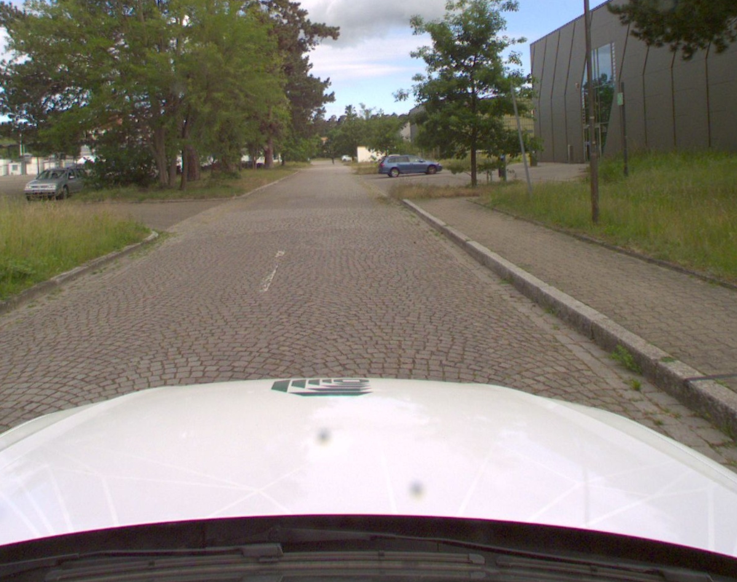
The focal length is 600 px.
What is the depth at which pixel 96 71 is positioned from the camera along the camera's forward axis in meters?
24.8

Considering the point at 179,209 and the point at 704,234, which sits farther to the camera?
the point at 179,209

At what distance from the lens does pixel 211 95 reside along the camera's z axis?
22098mm

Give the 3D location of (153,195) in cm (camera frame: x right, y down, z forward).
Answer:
(-876, -370, 2334)

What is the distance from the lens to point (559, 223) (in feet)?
35.2

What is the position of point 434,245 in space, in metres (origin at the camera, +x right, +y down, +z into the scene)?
(1.12, -0.79, 10.57)

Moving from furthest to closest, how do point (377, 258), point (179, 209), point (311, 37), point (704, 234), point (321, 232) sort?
point (311, 37)
point (179, 209)
point (321, 232)
point (377, 258)
point (704, 234)

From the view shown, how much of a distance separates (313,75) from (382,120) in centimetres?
862

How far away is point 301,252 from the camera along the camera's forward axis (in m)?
9.57

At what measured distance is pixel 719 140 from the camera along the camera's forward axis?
2728 cm

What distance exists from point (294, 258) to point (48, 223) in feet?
13.5

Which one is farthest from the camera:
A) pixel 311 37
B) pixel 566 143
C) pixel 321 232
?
pixel 566 143

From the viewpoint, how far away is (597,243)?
9.02 meters

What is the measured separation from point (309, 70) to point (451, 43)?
43.9 meters

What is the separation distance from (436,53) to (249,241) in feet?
44.5

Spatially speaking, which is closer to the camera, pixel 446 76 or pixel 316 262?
pixel 316 262

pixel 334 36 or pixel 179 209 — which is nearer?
pixel 179 209

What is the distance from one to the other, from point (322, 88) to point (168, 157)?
31.7 meters

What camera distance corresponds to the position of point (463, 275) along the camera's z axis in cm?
817

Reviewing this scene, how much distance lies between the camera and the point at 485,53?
64.3 feet

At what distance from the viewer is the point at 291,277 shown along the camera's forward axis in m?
7.60

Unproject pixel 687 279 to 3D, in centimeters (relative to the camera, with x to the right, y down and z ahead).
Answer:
(323, -16, 657)

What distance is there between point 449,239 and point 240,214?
23.7 ft
